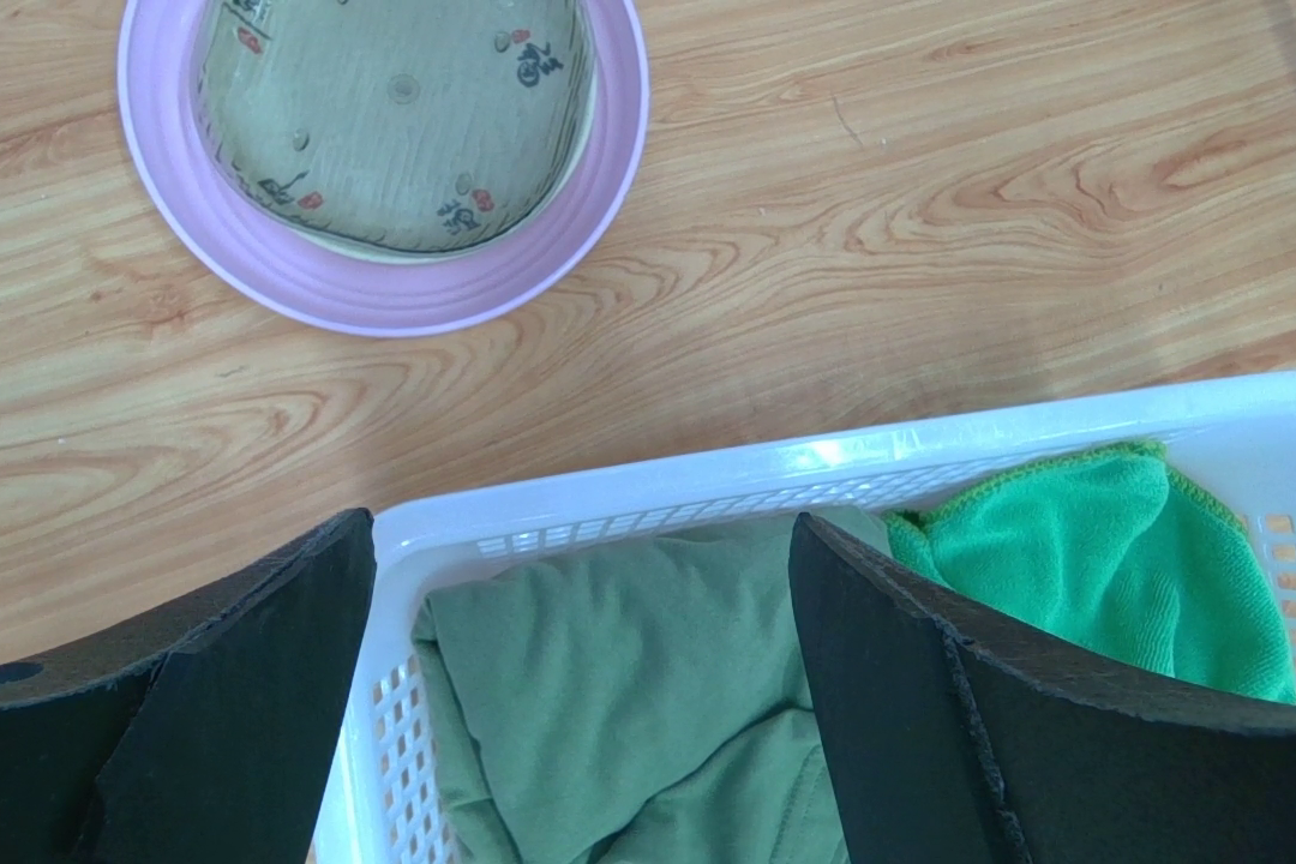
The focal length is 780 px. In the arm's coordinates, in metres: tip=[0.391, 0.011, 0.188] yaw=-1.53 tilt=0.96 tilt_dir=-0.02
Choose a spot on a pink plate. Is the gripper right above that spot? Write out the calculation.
Pink plate: pixel (348, 295)
Going straight down, the gripper lands at: (563, 528)
Offset right in the picture: about -0.080 m
Offset up in the picture: about 0.085 m
Picture right, in the arm's axes = (cos(yaw), sin(yaw)) = (cos(-1.53), sin(-1.53)) = (0.041, -0.999)
Picture up, in the arm's axes = (-sin(yaw), cos(yaw)) = (0.999, 0.041)
Move = offset right * picture right + offset up * picture up = -0.080 * (0.041, -0.999) + 0.085 * (0.999, 0.041) = (0.082, 0.083) m
New position = tip + move = (0.391, 0.011) + (0.082, 0.083) = (0.473, 0.094) m
Distance to move = sqrt(0.082^2 + 0.083^2) = 0.117 m
Lined up (within 0.02 m)? 0.117 >= 0.02, so no
